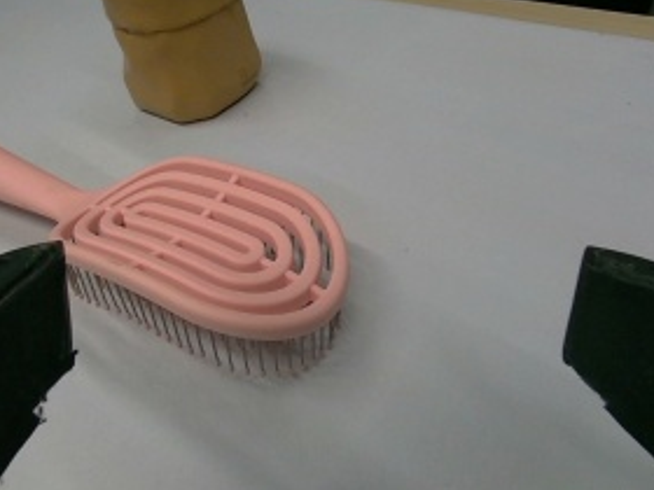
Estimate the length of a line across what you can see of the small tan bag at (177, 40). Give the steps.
Physical span ≈ 7.4 cm
Opposite edges: (124, 56), (248, 21)
Span in pixels = √((248 − 124)² + (56 − 21)²) = 129 px
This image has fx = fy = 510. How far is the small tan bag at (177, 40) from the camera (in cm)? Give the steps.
Distance from the camera = focal length × physical span ÷ span in pixels = 510 × 7.4 ÷ 129 = 29.3 cm
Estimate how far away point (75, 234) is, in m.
0.19
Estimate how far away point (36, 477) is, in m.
0.16
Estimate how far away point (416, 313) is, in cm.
18.7
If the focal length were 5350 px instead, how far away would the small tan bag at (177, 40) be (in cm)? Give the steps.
Distance from the camera = focal length × physical span ÷ span in pixels = 5350 × 7.4 ÷ 129 = 306.9 cm
